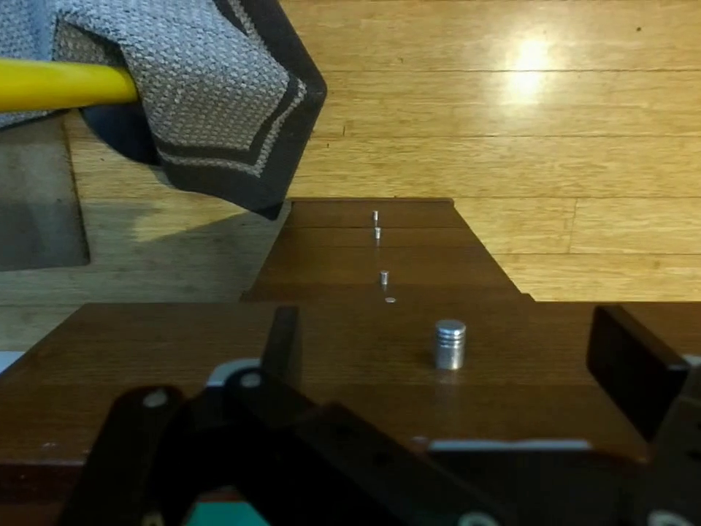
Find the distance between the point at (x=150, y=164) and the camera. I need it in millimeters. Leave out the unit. 1153
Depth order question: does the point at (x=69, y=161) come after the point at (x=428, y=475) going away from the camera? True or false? true
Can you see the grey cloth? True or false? true
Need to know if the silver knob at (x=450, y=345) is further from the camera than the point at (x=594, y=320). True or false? true
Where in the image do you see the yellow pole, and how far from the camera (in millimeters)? (x=6, y=85), 652 millimeters
